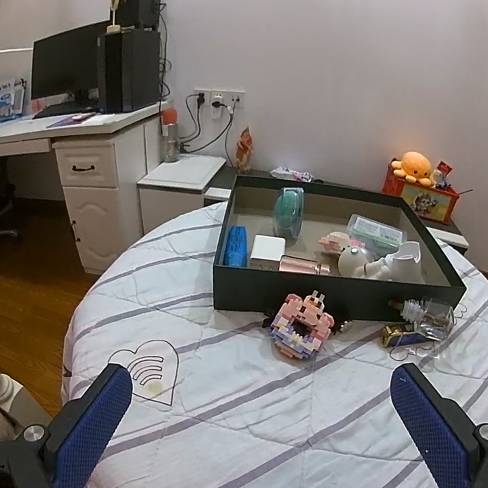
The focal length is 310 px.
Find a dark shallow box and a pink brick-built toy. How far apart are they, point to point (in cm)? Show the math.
Dark shallow box: at (258, 291), depth ≈ 30.3 cm
Pink brick-built toy: at (301, 325), depth ≈ 28.6 cm
Difference in the image plane ≈ 5.0 cm
Depth difference = 30.3 - 28.6 = 1.7 cm
Total distance = √(difference in the image plane² + depth difference²) = √(5.0² + 1.7²) = 5.3 cm
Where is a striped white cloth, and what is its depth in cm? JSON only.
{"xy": [250, 471], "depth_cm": 19.1}
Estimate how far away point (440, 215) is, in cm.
127.3
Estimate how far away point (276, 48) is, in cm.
114.0
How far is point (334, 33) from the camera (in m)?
1.05
